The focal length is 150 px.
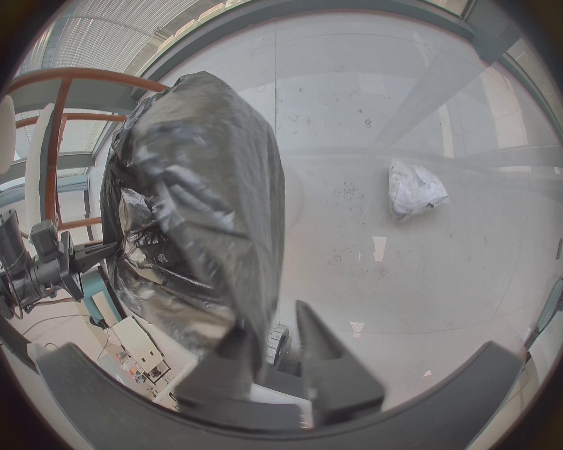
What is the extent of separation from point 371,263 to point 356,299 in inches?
4.17

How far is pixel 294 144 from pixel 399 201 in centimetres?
23.3

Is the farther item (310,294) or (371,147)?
(310,294)

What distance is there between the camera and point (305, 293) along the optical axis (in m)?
0.38

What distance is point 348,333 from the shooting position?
0.36 m

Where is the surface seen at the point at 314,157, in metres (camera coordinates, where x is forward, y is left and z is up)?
(0.298, -0.070, 0.142)

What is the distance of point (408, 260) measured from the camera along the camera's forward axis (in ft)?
0.90

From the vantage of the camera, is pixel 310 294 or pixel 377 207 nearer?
pixel 377 207

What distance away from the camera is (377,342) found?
0.34 meters

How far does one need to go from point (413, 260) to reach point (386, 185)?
181 mm

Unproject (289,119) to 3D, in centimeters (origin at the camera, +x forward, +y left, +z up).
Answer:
(29.6, -1.8, 23.4)

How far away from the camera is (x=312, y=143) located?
0.29m

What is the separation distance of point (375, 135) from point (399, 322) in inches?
18.46

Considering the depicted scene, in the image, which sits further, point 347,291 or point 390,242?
point 347,291

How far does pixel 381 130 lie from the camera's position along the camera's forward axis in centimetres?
24.0

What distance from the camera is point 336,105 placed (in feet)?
0.84

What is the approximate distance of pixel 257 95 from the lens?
0.30m

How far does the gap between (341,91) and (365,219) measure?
0.917 ft

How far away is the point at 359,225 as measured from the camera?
299 millimetres

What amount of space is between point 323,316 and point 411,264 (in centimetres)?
25.9

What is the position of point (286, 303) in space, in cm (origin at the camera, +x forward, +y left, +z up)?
(40.1, -1.6, -21.9)
